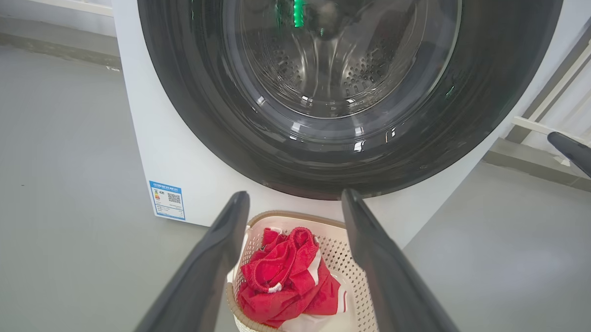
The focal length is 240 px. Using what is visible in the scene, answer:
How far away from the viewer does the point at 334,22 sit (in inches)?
12.58

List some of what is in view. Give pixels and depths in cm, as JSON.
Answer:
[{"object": "door", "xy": [496, 85], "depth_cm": 27.8}, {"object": "clothes", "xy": [280, 282], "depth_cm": 39.9}]

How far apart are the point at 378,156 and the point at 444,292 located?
1.487 ft

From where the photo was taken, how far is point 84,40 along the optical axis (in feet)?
3.164

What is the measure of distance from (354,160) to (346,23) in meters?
0.197

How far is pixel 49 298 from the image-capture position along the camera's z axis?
401mm

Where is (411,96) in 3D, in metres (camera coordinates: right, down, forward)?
(0.169, -0.100, 0.340)

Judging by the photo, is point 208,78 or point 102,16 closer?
point 208,78

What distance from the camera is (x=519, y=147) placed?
130.3 cm

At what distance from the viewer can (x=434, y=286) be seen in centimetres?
58.6

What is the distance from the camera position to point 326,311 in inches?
16.66

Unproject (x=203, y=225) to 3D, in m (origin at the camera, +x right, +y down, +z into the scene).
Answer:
(-0.213, 0.139, 0.561)

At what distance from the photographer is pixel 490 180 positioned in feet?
3.529

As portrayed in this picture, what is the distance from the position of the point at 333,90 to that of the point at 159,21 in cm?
25.1

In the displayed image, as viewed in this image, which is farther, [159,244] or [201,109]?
[159,244]

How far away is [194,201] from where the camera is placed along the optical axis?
51.1cm

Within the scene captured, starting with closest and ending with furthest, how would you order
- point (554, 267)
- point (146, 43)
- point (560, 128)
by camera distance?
1. point (146, 43)
2. point (554, 267)
3. point (560, 128)

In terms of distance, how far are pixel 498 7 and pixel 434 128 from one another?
151 mm
